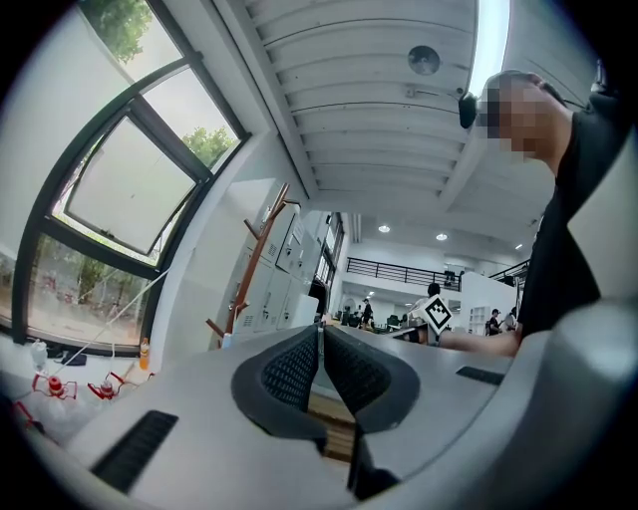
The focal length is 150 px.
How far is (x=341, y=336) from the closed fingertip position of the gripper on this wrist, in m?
0.021

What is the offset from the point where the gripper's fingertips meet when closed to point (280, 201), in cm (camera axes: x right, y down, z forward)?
(-19.5, -29.7, 56.0)

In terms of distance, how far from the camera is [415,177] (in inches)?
67.26

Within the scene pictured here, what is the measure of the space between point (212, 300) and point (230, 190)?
76.2cm

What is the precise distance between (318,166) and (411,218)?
1644 mm

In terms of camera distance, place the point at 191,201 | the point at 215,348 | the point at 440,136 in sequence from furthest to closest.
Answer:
the point at 440,136 > the point at 191,201 > the point at 215,348

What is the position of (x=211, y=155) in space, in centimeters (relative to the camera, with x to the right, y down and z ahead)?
(-103.1, -92.9, 109.4)

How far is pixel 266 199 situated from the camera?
0.819 metres

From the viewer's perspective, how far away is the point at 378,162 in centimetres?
170.2

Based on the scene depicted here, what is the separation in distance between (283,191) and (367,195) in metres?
1.988

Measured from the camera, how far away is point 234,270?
67.8cm

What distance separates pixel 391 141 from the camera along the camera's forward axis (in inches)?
54.24

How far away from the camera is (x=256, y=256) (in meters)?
0.579

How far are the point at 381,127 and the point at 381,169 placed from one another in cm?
61.1

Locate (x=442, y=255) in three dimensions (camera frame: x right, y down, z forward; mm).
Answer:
(4029, 65, 4207)

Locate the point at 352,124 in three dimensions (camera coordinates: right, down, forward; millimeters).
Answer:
(341, -1396, 1305)

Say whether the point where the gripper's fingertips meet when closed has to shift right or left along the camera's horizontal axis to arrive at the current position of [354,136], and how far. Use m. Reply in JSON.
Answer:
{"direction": "right", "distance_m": 0.382}

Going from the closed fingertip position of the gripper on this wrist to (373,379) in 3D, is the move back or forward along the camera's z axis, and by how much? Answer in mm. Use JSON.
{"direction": "back", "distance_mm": 51}

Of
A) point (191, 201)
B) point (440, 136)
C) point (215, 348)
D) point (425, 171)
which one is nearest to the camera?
point (215, 348)

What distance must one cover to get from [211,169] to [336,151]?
147.0cm

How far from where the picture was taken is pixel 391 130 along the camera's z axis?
4.136 feet

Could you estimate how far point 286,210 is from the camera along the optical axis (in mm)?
1034

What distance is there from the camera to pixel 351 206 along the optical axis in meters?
2.337

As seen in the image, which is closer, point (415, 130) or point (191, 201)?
point (191, 201)

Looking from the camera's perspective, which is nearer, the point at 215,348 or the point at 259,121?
the point at 215,348

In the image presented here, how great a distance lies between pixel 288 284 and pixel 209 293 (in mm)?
644

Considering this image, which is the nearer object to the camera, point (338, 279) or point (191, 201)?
point (191, 201)
